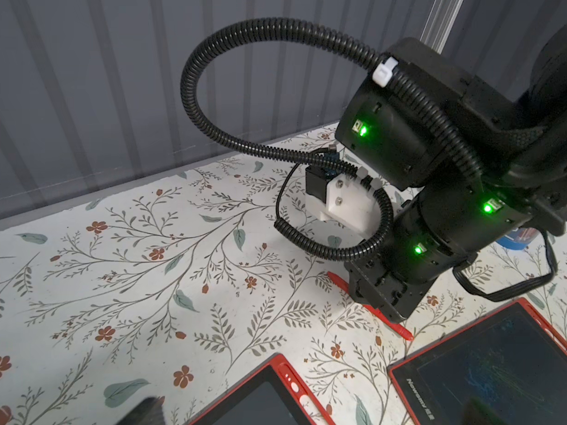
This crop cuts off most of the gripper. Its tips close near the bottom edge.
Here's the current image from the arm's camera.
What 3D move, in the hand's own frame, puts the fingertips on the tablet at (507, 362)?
Right by 0.210 meters, down by 0.173 meters and forward by 0.174 meters

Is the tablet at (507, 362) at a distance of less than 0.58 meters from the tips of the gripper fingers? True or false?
True

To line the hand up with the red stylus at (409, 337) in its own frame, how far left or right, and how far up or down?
Right by 0.105 meters and down by 0.148 meters

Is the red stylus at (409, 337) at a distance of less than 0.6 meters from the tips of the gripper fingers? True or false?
True

